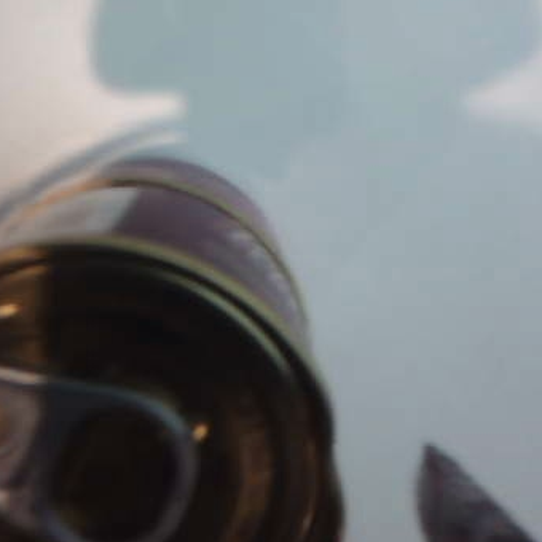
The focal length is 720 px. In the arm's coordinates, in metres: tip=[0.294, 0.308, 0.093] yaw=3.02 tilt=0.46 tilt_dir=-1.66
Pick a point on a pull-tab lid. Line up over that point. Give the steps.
Pull-tab lid: pixel (37, 448)
Spot straight below the gripper: (129, 458)
Error right in the image ≈ -0.008 m
Error up in the image ≈ 0.009 m
Image right, in the arm's axes = (cos(yaw), sin(yaw)) = (cos(3.02), sin(3.02)) = (-0.993, 0.121)
Image up, in the arm's axes = (-sin(yaw), cos(yaw)) = (-0.121, -0.993)
Move = error right · image right + error up · image up = -0.008 · (-0.993, 0.121) + 0.009 · (-0.121, -0.993) = (0.007, -0.010) m
Target = tip + move = (0.294, 0.308) + (0.007, -0.010) = (0.301, 0.298) m
Length of the move = √(0.007² + (-0.010)²) = 0.012 m
Lined up before the move (within 0.02 m)? 0.012 < 0.02, so yes
